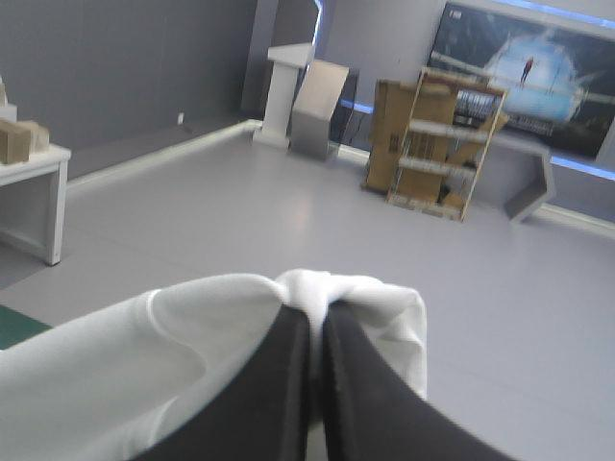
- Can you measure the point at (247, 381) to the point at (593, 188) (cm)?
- Approx. 566.6 cm
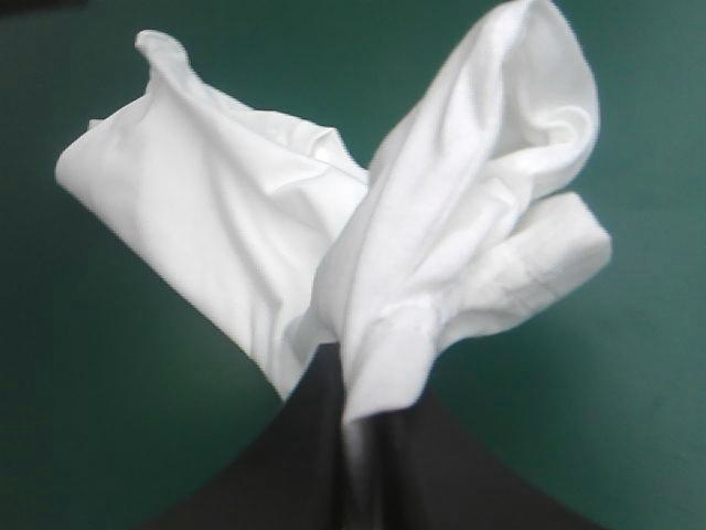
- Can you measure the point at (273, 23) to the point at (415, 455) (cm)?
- Approx. 45.3 cm
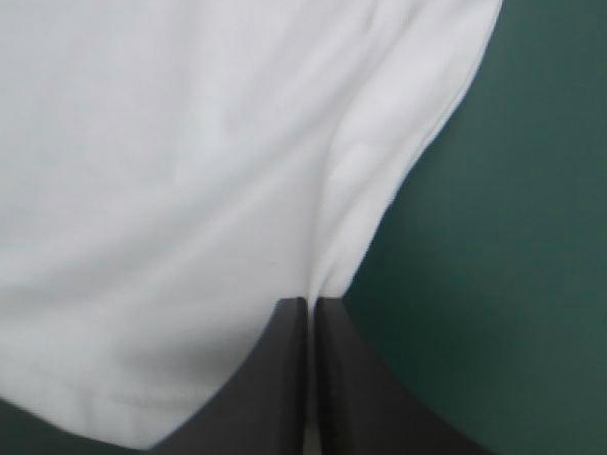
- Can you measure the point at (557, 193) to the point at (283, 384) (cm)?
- Approx. 15.3 cm
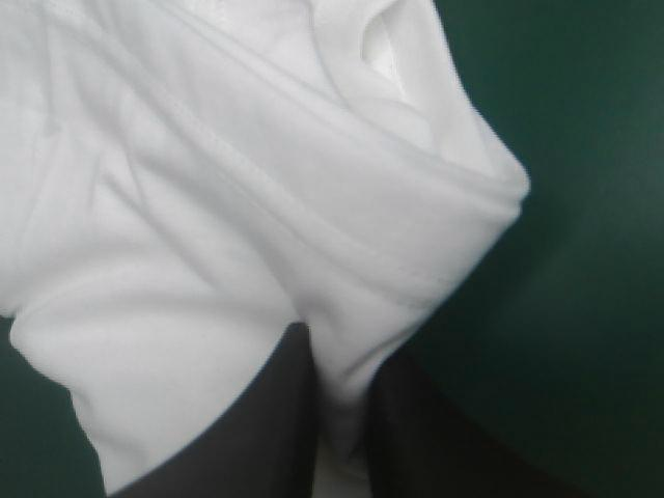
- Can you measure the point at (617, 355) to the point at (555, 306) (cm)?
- Approx. 1.4 cm
